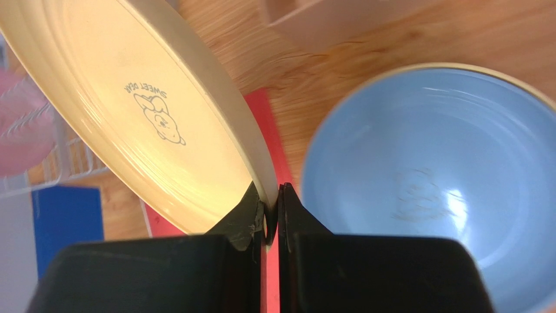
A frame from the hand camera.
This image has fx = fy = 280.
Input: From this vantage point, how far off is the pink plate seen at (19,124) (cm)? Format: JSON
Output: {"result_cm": 52.4}
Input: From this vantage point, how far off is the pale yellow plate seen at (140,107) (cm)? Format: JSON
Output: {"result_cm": 16.2}
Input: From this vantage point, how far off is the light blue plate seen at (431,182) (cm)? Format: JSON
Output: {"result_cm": 23.8}
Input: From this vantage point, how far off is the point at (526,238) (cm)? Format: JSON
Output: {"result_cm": 20.8}
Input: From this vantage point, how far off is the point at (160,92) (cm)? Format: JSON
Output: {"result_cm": 14.0}
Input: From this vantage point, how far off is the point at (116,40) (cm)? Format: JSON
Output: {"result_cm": 13.0}
